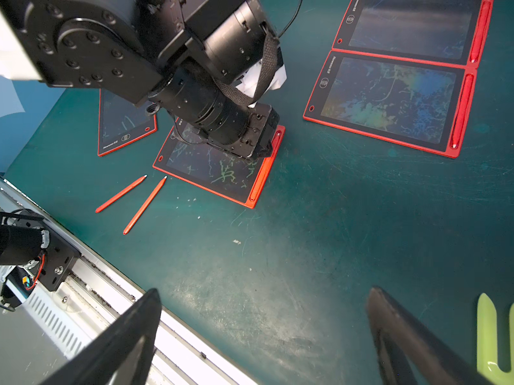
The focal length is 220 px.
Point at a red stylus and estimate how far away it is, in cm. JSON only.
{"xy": [135, 183], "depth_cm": 41.6}
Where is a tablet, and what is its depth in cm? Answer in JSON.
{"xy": [124, 122], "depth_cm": 48.0}
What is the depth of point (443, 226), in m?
0.276
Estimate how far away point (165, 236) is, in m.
0.367
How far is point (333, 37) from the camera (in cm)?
41.7
